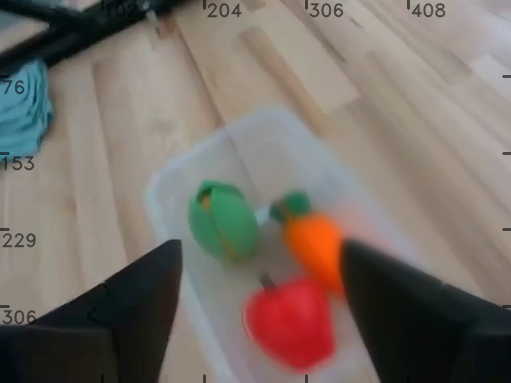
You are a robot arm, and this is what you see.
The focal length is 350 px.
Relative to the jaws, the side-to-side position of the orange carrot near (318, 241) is 4.8 centimeters right.
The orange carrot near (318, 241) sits 23.9 centimeters from the camera.
